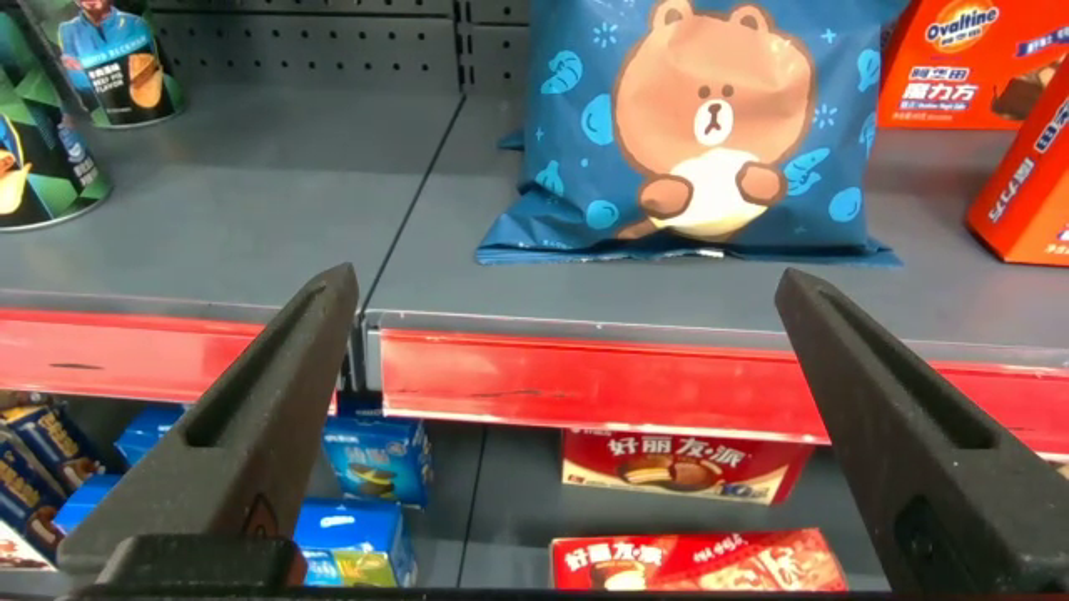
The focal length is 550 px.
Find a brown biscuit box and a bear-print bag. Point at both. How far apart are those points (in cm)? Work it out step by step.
Brown biscuit box: pixel (719, 468), depth ≈ 61.8 cm
Bear-print bag: pixel (699, 124), depth ≈ 24.5 cm
Offset in the image plane ≈ 30.4 cm
Depth offset = 61.8 - 24.5 = 37.3 cm
Straight-line distance = sqrt(offset in the image plane^2 + depth offset^2) = sqrt(30.4^2 + 37.3^2) = 48.1 cm
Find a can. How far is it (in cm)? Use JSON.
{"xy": [97, 32], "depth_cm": 37.7}
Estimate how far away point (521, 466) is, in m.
0.680
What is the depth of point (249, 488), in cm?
7.2
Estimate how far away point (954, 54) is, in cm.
38.9
